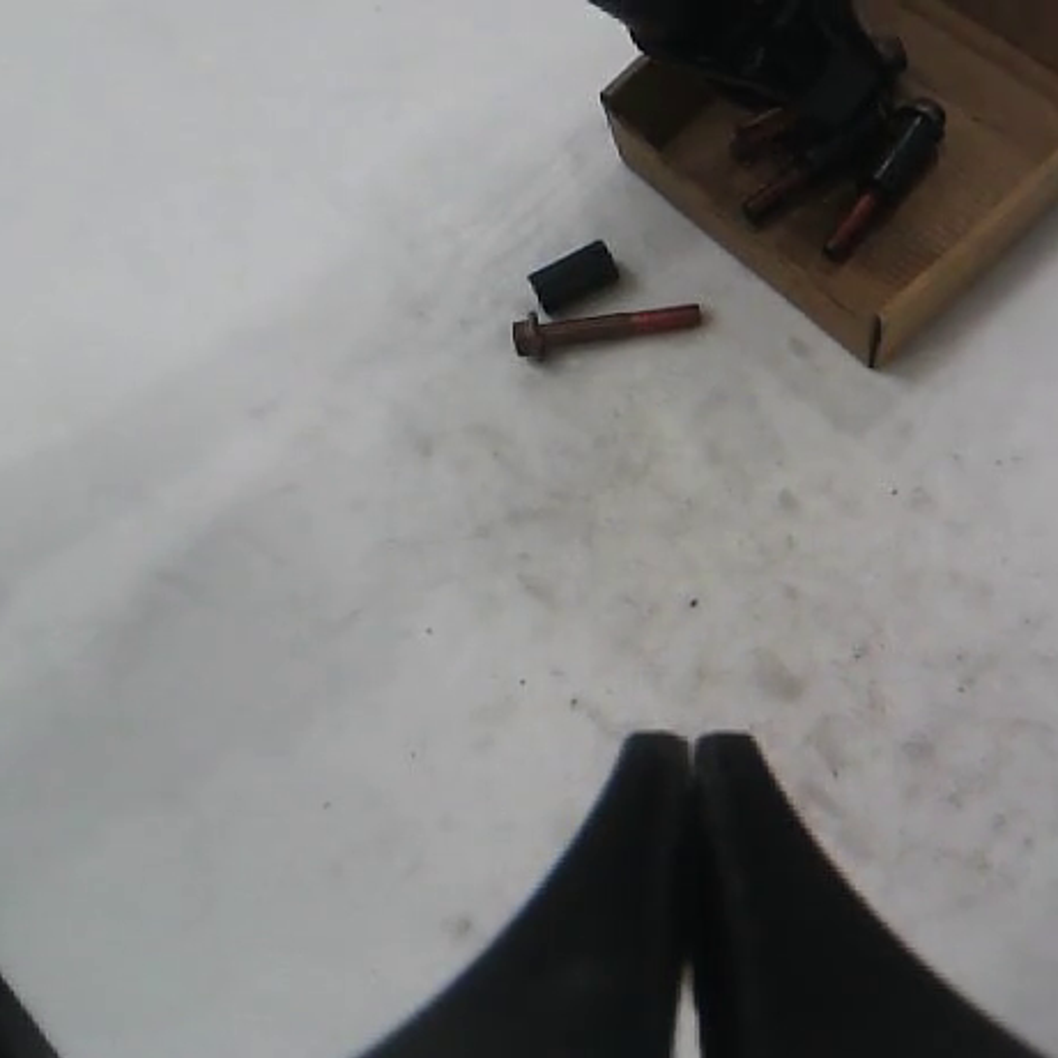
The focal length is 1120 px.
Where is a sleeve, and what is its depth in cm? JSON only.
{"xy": [571, 277], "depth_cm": 44.4}
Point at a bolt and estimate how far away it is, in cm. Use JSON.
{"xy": [610, 327], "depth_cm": 44.0}
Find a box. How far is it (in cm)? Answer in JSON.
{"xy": [1008, 217], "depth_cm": 40.4}
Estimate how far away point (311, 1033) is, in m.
0.373
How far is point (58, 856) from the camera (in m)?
0.404
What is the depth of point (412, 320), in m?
0.463
